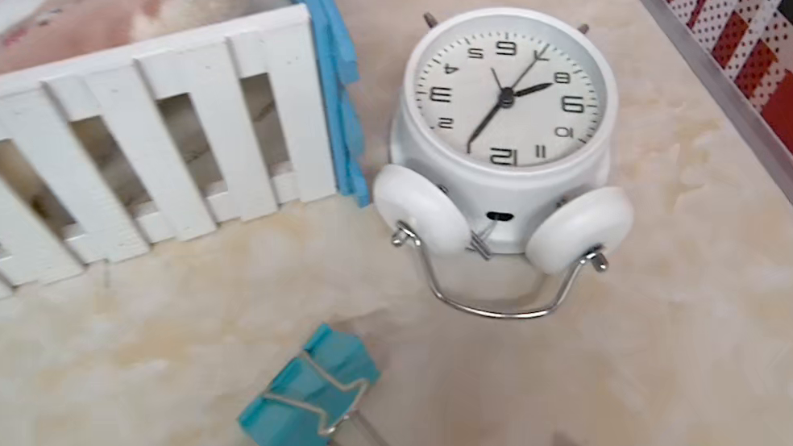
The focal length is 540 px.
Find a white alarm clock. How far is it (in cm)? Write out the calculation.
Pixel: (491, 182)
Edge pixels: (375, 180), (610, 150)
Size in pixels = √((610 - 375)² + (180 - 150)²) = 237 px
Actual size ≈ 10.4 cm
Distance = focal length × actual size / size in pixels = 540 × 10.4 / 237 = 23.7 cm
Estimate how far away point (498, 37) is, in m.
0.286
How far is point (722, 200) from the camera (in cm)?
28.8
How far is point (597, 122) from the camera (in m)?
0.255
